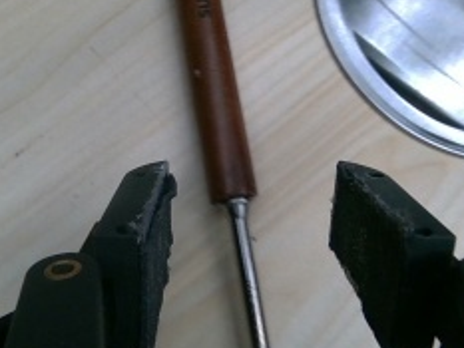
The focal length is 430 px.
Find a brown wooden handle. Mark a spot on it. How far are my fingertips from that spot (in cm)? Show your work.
Where the fingertips would meet: pixel (252, 197), depth ≈ 11.4 cm
Brown wooden handle: pixel (232, 181), depth ≈ 15.2 cm
Forward = object depth - fingertip depth = 15.2 - 11.4 = 3.8 cm
Right of the fingertips ≈ -0.4 cm
Down from the fingertips ≈ -0.3 cm
Straight-line distance = sqrt(forward^2 + right^2 + down^2) = sqrt(3.8^2 + (-0.4)^2 + (-0.3)^2) = 3.8 cm
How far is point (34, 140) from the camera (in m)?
0.158
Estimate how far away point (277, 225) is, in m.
0.161
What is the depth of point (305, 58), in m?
0.177
